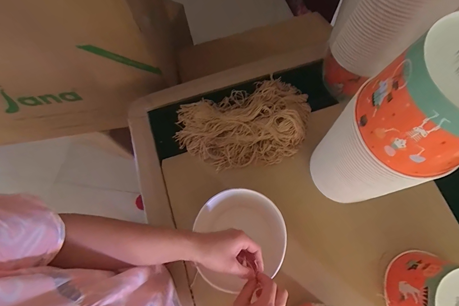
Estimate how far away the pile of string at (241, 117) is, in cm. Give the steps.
Endpoints: (180, 148), (310, 106)
Actual size: about 32.0 cm
Size in the image = sqrt((310 - 180)^2 + (148 - 106)^2) = 137 px
Focal length: about 270 px
Depth = focal length * actual size / size in the image = 270 * 32.0 / 137 = 63.1 cm
